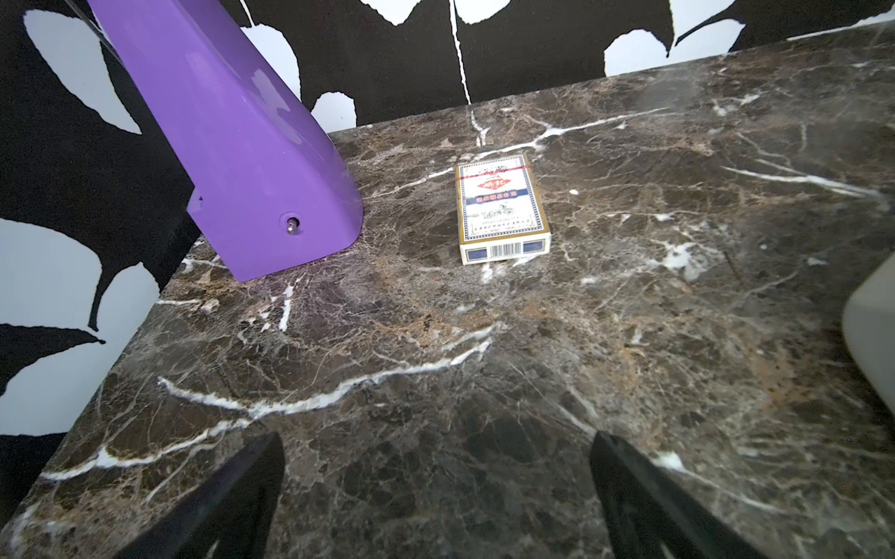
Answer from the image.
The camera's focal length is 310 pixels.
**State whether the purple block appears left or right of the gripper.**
left

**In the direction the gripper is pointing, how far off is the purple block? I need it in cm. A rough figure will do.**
~13 centimeters

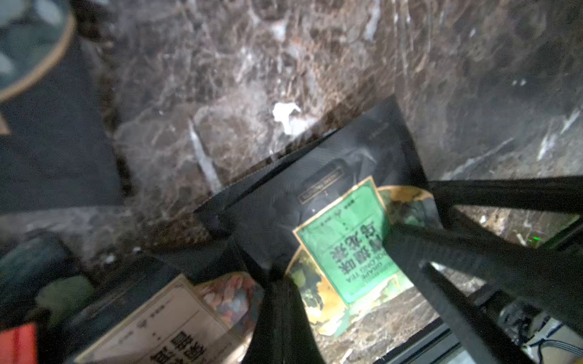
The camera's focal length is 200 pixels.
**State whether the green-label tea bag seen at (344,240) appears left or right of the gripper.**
right

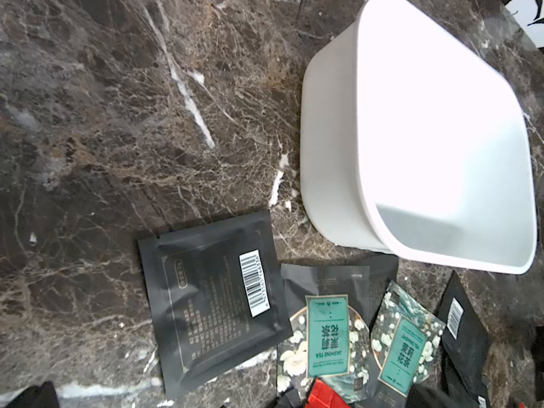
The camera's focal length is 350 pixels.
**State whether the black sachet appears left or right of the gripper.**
left

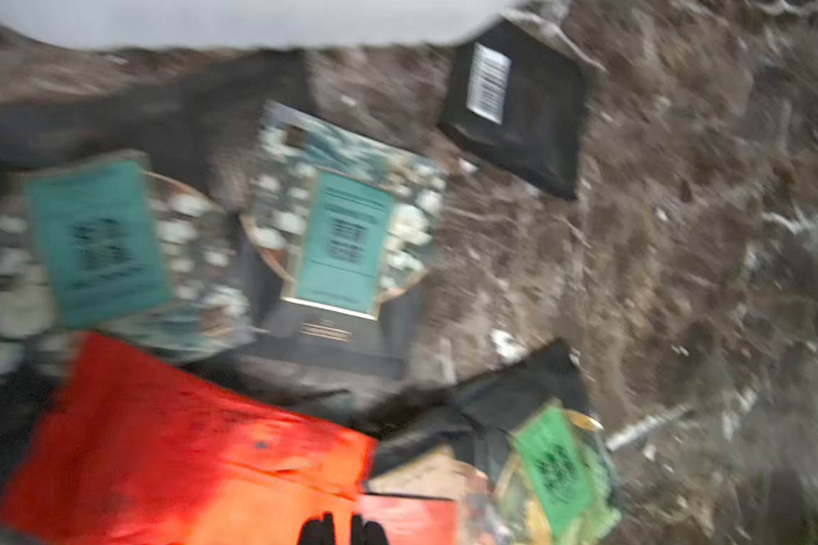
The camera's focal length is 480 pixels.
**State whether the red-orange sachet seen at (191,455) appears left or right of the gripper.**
left

